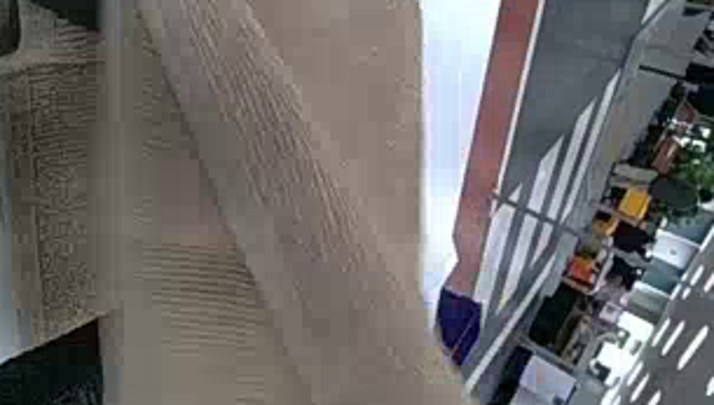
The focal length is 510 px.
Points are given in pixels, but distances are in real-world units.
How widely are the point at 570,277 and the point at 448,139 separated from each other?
8719 mm

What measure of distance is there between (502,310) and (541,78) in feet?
10.275

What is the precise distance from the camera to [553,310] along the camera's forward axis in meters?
8.299

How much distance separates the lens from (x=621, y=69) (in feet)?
18.891

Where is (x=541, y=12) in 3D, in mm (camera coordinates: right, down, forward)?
(1140, -1170, 3051)

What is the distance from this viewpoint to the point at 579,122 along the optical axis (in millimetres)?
5152

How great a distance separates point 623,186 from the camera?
7908 millimetres

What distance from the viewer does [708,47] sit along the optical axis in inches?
306.23

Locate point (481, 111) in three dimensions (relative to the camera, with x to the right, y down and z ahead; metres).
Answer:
(0.723, -0.534, 2.931)

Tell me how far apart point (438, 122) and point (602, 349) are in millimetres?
8871

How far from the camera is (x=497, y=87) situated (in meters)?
2.963

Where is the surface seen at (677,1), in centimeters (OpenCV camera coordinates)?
(443.0, -278.2, 678.6)

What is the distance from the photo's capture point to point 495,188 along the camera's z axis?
3742 mm

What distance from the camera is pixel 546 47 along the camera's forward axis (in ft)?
11.106

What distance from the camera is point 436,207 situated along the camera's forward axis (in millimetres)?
525
